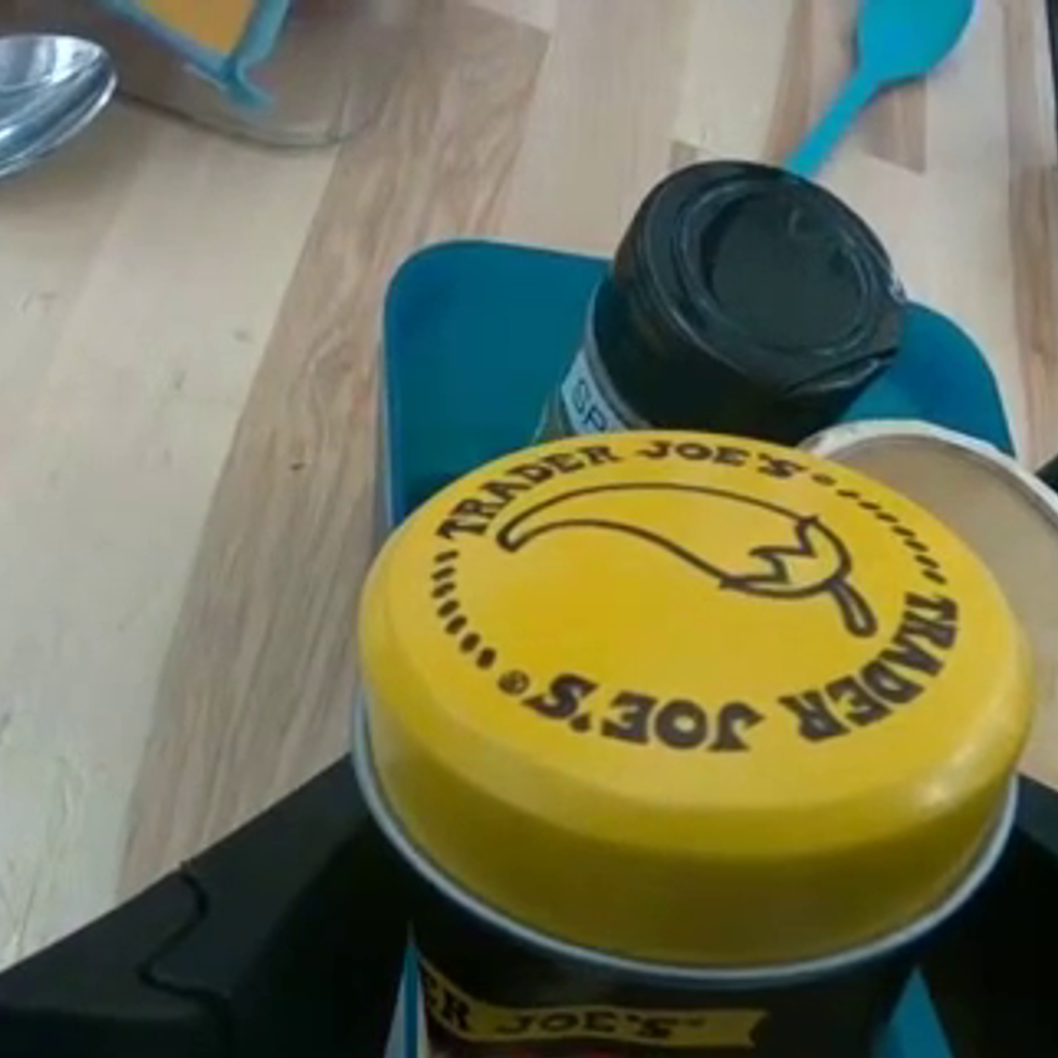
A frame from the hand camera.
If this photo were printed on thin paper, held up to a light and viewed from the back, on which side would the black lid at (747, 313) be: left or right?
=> Left.
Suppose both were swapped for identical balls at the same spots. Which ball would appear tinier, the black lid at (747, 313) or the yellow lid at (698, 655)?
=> The black lid.
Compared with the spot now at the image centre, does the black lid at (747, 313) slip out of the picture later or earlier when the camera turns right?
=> Later.
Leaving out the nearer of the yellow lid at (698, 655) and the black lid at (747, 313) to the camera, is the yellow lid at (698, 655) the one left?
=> No.
